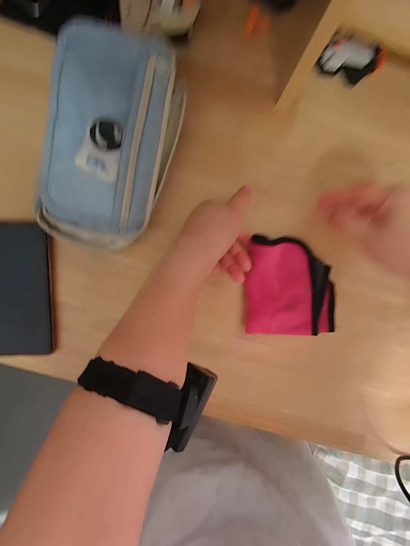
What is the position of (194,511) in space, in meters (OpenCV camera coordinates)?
(-0.016, 0.366, 0.386)

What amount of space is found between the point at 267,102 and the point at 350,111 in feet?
0.36

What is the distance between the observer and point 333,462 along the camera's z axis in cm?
54.6

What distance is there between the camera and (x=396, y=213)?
0.732 feet

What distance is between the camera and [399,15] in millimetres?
198

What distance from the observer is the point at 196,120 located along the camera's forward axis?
0.980 ft

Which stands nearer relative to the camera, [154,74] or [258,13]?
[154,74]

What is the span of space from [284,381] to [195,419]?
17.1 cm

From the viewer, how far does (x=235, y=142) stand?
0.31m

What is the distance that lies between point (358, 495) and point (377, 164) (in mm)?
672

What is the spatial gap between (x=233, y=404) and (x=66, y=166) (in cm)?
33.9

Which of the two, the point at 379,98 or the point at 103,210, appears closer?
the point at 103,210

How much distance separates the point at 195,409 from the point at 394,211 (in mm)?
247

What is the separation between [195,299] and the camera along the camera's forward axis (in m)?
0.23

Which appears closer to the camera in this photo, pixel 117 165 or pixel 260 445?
pixel 117 165

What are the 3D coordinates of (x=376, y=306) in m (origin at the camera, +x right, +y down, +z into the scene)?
(0.224, 0.044, 0.330)

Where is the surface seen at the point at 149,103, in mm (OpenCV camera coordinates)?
(-57, -175, 260)

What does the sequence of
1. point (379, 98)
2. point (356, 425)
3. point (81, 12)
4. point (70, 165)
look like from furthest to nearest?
1. point (356, 425)
2. point (379, 98)
3. point (81, 12)
4. point (70, 165)

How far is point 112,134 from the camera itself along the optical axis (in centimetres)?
24.9

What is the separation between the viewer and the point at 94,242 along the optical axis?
0.29 m

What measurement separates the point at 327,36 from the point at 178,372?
0.30 m

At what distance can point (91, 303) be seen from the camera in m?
0.32

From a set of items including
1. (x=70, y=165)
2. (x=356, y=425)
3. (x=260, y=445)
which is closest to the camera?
(x=70, y=165)
